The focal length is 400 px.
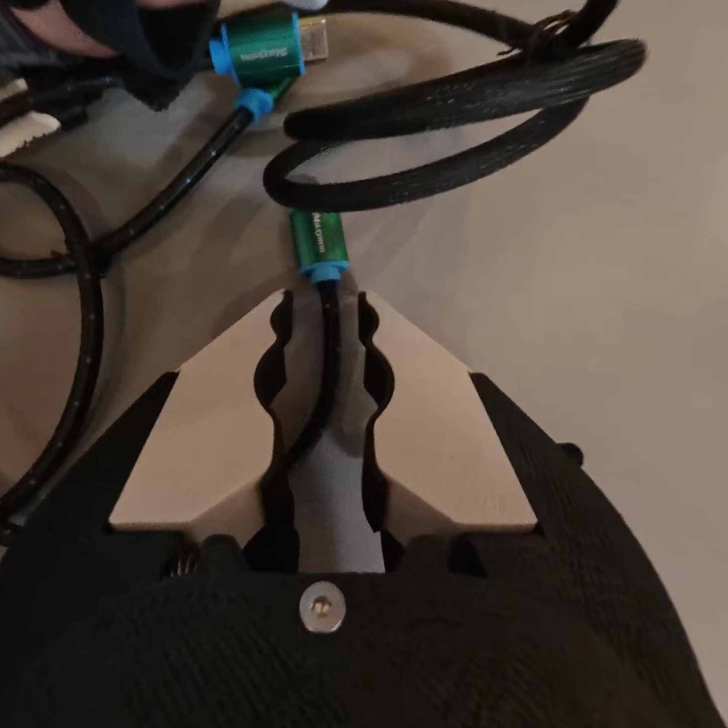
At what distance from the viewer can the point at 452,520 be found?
0.068 m

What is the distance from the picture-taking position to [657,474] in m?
0.166

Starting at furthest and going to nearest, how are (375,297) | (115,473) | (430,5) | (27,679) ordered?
(430,5) → (375,297) → (115,473) → (27,679)

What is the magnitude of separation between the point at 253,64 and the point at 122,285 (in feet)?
0.318

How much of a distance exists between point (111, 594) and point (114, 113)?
0.182m

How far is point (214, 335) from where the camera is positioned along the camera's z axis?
14.6 centimetres

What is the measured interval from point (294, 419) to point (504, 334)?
0.293 feet

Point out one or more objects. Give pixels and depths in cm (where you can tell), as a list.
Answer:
- black braided cable [326, 370]
- beige table [572, 315]: 17.1 cm

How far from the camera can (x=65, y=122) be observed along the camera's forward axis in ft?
0.455

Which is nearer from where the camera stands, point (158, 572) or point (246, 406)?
point (158, 572)

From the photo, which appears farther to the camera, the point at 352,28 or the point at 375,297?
the point at 352,28

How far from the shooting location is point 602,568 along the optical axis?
64 mm

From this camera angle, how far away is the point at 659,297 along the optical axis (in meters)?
0.178

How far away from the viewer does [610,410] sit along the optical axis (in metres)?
0.167

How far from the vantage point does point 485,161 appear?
0.092 meters

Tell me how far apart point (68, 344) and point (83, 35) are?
10.2 cm

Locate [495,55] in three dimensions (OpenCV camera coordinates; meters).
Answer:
(0.061, -0.148, 0.184)

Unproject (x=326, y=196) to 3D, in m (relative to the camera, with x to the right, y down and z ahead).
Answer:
(-0.010, -0.044, 0.100)
